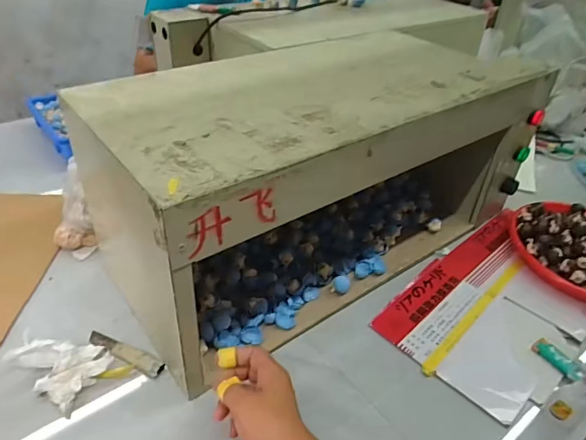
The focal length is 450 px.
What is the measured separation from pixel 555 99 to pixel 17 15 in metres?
1.907

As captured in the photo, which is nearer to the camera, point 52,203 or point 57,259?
point 57,259

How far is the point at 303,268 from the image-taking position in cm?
68.3

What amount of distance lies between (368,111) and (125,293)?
42.2 centimetres

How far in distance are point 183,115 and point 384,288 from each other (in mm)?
379

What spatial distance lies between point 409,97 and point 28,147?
854mm

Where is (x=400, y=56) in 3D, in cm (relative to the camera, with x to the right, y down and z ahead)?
(16.7, -25.4, 70.1)

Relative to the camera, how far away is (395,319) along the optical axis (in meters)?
0.634

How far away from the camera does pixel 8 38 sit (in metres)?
1.794

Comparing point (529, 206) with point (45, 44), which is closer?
point (529, 206)

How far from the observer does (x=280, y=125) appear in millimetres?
493

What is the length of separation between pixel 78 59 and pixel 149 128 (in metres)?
1.732

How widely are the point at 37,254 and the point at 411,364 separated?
0.581 meters

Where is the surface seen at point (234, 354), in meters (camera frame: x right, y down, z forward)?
(-0.062, 0.144, 0.484)

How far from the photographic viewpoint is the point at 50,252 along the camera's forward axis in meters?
0.711

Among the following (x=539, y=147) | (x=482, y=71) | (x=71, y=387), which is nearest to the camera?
(x=71, y=387)

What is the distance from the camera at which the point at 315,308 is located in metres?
0.631

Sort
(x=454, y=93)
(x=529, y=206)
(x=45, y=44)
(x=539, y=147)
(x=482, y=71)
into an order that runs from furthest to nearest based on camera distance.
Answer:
(x=45, y=44) > (x=539, y=147) > (x=529, y=206) > (x=482, y=71) > (x=454, y=93)

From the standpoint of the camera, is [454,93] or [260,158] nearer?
[260,158]

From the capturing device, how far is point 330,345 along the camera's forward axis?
59.9 cm

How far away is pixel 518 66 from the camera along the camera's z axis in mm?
684

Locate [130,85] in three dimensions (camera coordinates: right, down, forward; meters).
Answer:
(-0.201, -0.166, 0.558)

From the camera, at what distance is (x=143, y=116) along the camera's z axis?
1.628 feet
